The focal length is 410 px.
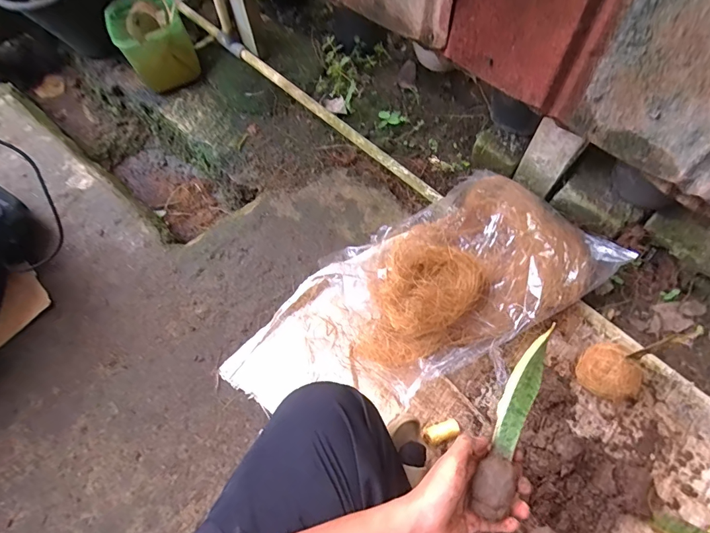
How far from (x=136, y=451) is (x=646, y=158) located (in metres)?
0.867

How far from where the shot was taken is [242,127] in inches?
39.82

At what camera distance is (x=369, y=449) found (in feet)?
1.504

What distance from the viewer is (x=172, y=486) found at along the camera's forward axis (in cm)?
64.3

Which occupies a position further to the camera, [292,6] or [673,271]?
[292,6]

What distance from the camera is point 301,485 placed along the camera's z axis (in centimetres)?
41.3

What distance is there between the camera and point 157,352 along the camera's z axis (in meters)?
0.744

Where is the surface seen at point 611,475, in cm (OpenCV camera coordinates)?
(37.6, 30.6, 60.2)

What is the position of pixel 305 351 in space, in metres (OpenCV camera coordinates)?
(-0.086, 0.147, 0.712)

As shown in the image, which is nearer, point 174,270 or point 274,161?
point 174,270

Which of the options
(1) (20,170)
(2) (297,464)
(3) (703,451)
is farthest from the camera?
(1) (20,170)

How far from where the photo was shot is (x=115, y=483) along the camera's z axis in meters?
0.646

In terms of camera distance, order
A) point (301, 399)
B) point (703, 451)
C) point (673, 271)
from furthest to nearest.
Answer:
point (673, 271), point (703, 451), point (301, 399)

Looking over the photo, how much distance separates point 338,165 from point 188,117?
0.420 m

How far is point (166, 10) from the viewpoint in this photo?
3.190 feet

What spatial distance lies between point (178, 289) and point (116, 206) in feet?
0.829

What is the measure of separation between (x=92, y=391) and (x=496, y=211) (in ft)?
2.499

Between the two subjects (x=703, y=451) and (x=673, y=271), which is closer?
(x=703, y=451)

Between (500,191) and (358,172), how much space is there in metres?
0.308

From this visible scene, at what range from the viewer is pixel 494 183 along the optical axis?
0.776 m

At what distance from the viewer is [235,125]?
39.89 inches

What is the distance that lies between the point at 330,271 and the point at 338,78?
1.769ft

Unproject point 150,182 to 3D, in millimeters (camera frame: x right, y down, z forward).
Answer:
(-552, -227, 1110)
